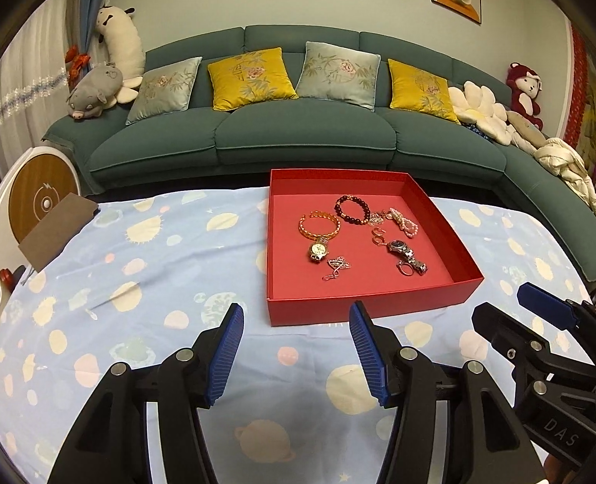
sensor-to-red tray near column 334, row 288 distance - 10.3 inches
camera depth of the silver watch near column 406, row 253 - 11.1 inches
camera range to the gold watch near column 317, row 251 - 11.1 inches
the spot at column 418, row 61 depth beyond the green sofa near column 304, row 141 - 9.6 inches
